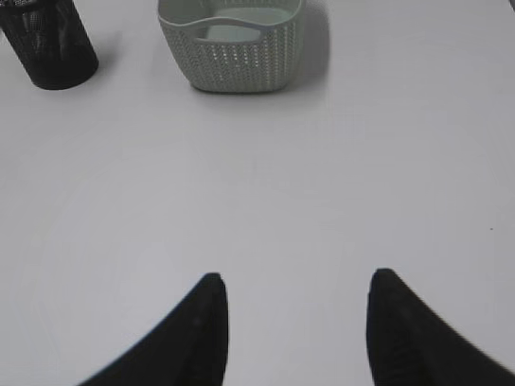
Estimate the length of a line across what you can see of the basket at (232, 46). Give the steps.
True size ≈ 13.5 cm
Edges: (168, 46), (301, 46)
Apparent size = 301 − 168 = 133 px
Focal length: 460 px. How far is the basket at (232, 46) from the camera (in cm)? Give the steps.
Depth = focal length × true size ÷ apparent size = 460 × 13.5 ÷ 133 = 46.7 cm
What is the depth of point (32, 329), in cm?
34.4
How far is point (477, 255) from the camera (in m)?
0.372
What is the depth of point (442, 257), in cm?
37.1
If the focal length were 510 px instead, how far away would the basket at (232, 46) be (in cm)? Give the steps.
Depth = focal length × true size ÷ apparent size = 510 × 13.5 ÷ 133 = 51.8 cm
